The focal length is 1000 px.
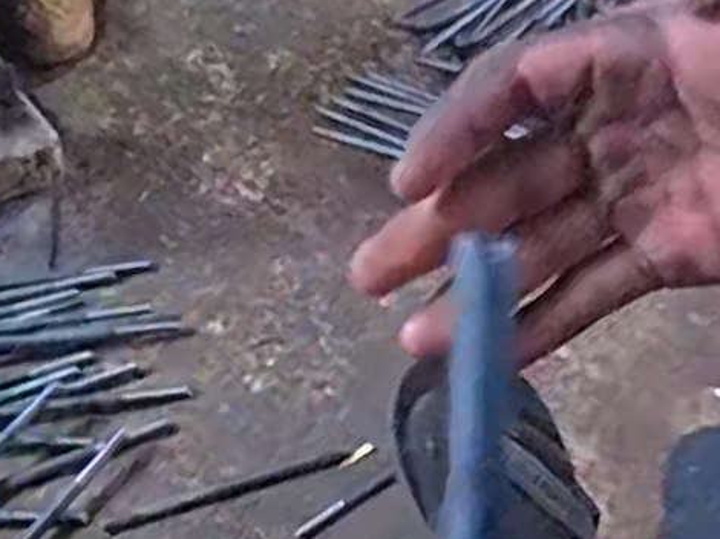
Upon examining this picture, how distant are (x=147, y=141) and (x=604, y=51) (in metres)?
1.216

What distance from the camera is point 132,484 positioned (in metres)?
1.061

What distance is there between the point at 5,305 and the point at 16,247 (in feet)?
0.327

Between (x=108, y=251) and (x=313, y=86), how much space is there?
43.7cm

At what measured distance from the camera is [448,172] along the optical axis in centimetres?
26.2

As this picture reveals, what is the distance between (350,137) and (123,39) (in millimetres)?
441

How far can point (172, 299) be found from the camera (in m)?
1.223

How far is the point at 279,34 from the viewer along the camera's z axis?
5.331ft

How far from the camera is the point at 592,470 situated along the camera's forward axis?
1.099 meters

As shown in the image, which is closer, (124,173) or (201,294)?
(201,294)

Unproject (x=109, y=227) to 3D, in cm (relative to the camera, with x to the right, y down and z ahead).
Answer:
(-33.2, -5.6, 131.6)

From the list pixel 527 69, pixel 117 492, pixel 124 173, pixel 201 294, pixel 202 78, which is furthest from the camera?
pixel 202 78

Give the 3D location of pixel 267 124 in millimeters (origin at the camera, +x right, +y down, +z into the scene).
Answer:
(-138, -213, 1483)

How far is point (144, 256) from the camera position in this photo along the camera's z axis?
1288 mm

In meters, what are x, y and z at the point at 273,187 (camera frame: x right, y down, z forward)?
(-0.122, -0.114, 1.402)

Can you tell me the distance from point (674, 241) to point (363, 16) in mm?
1431

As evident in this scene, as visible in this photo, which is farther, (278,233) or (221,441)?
(278,233)

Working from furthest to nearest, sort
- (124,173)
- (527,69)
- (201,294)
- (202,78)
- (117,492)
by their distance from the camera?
(202,78), (124,173), (201,294), (117,492), (527,69)

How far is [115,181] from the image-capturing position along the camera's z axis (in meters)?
1.361

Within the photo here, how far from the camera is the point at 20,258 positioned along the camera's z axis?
1264mm

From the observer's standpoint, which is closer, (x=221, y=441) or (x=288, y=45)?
(x=221, y=441)

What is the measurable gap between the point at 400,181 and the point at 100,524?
87.2 cm

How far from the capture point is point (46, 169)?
133.7cm
